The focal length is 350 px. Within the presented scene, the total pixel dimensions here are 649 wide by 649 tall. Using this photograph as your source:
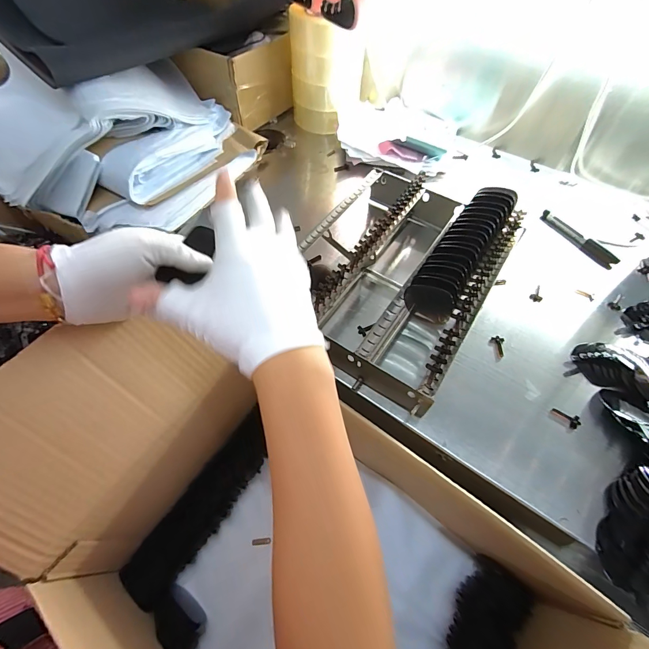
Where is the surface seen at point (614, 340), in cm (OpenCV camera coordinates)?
(38.8, 2.2, 46.2)

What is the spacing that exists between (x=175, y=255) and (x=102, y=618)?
33.8cm

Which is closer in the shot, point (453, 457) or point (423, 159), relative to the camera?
point (453, 457)

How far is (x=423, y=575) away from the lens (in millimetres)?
417

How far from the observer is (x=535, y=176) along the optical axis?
2.170ft

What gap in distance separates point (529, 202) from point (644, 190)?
0.236 metres

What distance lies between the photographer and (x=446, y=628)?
39.1 cm

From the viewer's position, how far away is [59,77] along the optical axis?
1.598 ft

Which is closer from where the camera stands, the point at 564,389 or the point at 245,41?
the point at 564,389

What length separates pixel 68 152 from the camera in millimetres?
534

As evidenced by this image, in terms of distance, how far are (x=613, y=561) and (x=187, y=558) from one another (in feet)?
1.446

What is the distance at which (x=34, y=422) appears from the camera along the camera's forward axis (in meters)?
0.288

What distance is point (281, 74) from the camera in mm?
711

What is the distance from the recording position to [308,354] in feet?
0.694

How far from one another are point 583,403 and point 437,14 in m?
0.735

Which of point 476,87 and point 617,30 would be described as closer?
point 617,30

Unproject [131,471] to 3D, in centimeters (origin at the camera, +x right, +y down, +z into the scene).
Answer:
(-18.4, 14.0, 32.9)

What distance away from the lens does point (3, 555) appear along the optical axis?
0.905 ft

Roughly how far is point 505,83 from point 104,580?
3.332ft

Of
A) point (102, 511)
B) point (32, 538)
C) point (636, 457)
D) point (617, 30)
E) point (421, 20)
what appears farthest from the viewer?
point (421, 20)

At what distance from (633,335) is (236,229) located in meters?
0.536

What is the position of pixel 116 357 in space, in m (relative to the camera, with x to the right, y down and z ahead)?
(-0.193, 0.030, 0.322)

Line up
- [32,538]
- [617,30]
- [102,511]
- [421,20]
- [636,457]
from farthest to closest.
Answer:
[421,20]
[617,30]
[636,457]
[102,511]
[32,538]
